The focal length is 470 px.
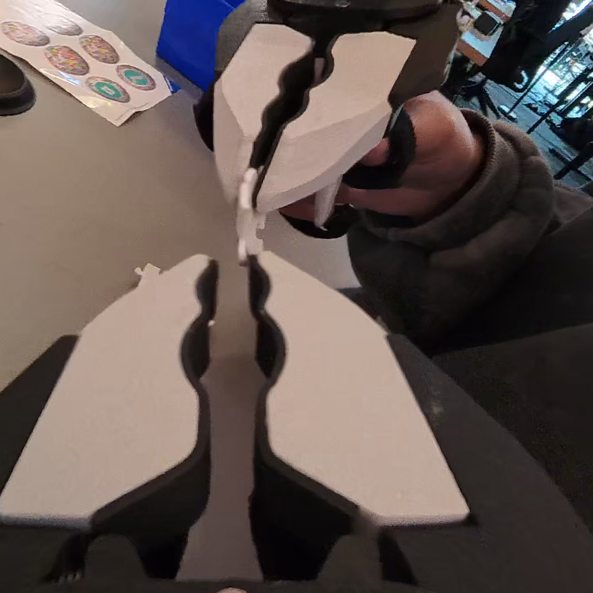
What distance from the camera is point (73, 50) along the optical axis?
0.471 metres

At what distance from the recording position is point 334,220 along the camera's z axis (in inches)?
10.43

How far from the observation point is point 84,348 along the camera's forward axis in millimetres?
86

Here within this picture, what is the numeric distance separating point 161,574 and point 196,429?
0.206 meters

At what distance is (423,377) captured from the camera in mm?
89

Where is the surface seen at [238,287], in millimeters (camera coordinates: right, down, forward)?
(-54, -9, 392)

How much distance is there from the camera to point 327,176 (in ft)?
0.486

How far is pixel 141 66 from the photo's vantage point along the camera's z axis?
0.530 meters

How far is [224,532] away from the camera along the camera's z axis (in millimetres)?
264

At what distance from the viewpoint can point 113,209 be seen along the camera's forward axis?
368mm

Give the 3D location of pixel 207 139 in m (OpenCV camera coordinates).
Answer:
(-0.043, -0.072, 0.210)

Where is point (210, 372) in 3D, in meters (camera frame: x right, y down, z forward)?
(-0.064, 0.053, 0.325)

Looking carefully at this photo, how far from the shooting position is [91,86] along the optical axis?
452 millimetres
